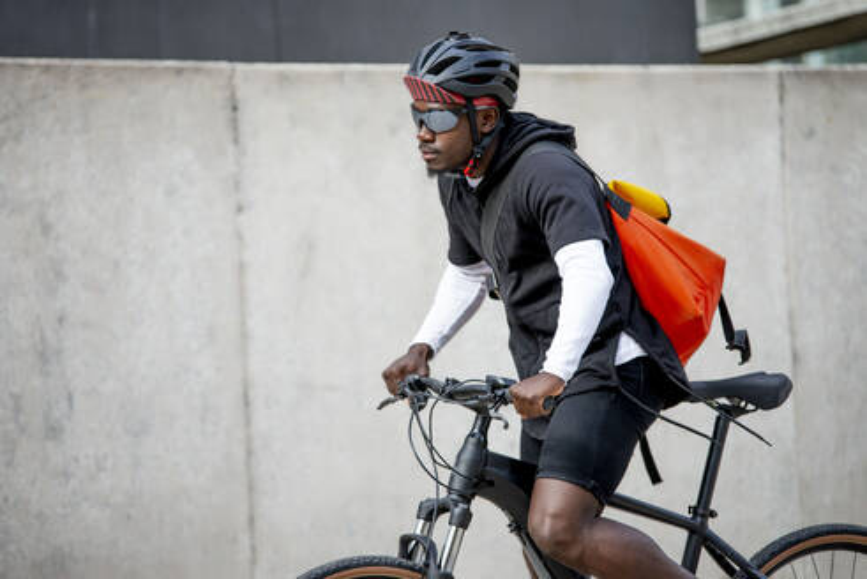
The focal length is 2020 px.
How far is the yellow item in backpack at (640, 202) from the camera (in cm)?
577.3
